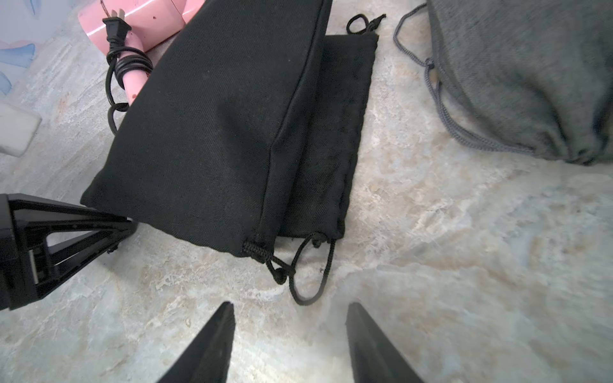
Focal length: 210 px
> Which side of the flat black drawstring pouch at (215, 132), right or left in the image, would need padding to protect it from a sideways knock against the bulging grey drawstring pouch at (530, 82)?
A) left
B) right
B)
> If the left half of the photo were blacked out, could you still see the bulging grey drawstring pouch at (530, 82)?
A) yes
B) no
A)
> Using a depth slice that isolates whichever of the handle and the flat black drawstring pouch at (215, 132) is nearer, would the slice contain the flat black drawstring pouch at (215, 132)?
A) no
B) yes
B)
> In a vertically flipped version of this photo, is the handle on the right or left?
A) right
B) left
B)
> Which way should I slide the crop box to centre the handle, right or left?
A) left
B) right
A)
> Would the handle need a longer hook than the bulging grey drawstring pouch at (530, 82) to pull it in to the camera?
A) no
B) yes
B)
